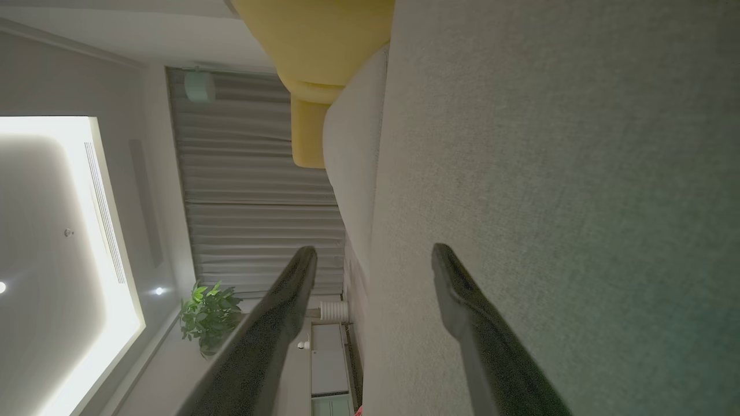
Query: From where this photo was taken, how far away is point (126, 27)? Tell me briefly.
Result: About 1677mm.
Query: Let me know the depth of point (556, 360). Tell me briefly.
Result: Around 119mm.
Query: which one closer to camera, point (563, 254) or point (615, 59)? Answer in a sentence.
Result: Pretty sure it's point (615, 59).
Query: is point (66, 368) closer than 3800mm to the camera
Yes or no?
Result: yes
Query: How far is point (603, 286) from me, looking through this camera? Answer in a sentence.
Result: Point (603, 286) sits about 100mm away.
